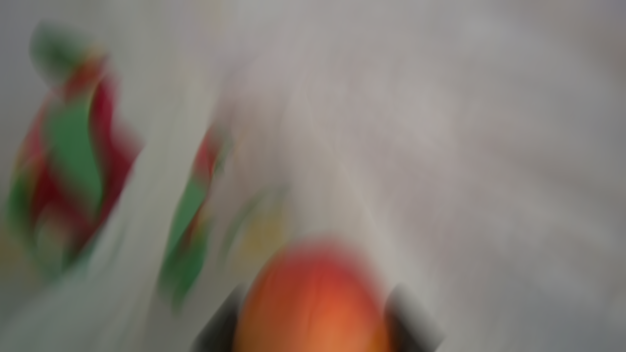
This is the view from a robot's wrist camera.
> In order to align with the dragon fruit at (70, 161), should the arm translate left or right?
left
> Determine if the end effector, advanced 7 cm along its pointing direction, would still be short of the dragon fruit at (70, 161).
No
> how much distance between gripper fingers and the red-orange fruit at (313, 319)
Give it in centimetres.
2.9
